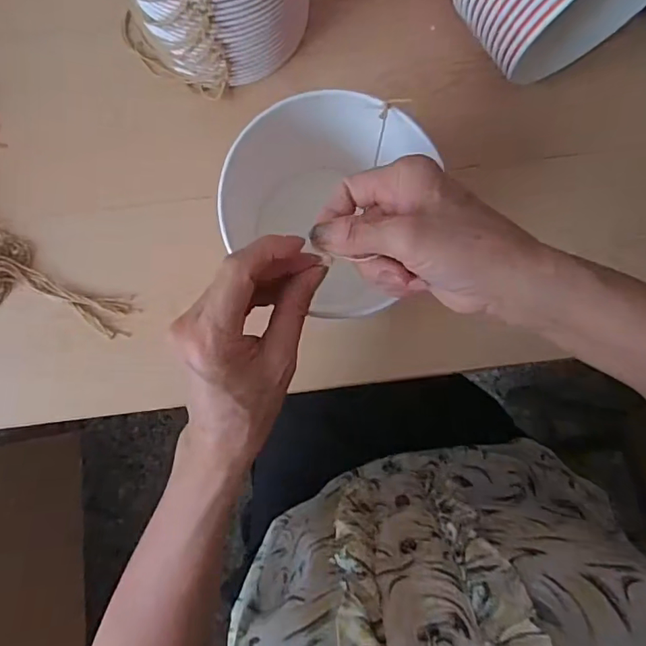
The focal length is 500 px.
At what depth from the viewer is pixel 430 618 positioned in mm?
280

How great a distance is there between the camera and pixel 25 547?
71.3cm

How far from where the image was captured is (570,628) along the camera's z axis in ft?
0.854

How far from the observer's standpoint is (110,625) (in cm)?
35.1

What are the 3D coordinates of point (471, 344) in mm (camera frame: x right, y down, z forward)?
(129, 13, 457)

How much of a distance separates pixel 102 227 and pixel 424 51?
0.394 metres

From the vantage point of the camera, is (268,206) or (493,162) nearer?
(268,206)

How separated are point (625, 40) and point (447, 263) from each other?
0.398 meters

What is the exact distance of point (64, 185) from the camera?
50.9 cm

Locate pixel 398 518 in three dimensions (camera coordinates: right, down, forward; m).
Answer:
(0.052, 0.135, 0.387)

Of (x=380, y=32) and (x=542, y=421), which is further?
(x=542, y=421)

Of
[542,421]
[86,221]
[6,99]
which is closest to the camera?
[6,99]

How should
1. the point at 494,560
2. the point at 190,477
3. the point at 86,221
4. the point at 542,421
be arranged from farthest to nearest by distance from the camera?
the point at 542,421 > the point at 86,221 > the point at 190,477 > the point at 494,560

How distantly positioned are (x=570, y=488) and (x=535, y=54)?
389mm

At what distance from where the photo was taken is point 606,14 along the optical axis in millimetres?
424

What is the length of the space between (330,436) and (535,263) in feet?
1.280

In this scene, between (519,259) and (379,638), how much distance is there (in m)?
0.203

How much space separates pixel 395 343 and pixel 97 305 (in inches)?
11.15

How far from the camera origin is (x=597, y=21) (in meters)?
0.429

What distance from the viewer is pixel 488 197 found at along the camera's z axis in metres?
0.545

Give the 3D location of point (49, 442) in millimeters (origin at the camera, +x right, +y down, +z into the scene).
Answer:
(-396, 165, 734)

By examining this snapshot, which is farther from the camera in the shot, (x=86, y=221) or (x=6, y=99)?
(x=86, y=221)

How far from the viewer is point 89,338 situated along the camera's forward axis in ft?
1.851
